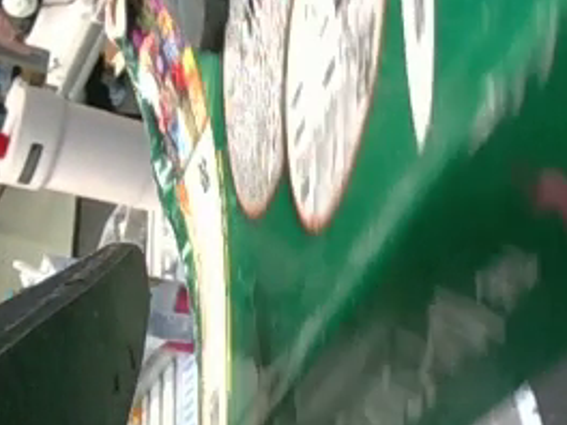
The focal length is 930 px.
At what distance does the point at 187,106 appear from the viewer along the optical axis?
0.201 m

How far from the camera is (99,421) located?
0.132 metres

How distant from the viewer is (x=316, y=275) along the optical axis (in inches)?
4.67

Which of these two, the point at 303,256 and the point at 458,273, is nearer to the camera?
the point at 458,273

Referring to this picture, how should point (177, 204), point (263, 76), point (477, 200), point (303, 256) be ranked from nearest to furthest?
point (477, 200) < point (303, 256) < point (263, 76) < point (177, 204)

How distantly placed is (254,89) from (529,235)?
87 millimetres

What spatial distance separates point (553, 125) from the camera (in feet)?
0.220

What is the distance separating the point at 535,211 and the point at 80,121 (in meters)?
0.774

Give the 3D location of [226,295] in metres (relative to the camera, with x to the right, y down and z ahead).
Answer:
(-0.009, 0.014, 0.167)

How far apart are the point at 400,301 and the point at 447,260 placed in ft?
0.034

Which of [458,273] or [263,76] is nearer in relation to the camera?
[458,273]

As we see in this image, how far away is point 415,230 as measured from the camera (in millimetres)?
84

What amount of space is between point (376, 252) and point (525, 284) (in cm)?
1.7

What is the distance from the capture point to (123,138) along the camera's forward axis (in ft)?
2.739

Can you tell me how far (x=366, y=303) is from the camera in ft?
0.318

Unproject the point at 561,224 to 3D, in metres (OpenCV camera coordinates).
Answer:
(0.023, 0.001, 0.073)

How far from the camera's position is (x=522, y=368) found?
0.295 ft

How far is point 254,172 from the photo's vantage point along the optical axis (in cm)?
15.3

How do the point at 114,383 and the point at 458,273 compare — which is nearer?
the point at 458,273

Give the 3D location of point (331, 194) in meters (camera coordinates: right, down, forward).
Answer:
(0.006, -0.002, 0.114)

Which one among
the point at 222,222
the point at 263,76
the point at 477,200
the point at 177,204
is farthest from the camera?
the point at 177,204
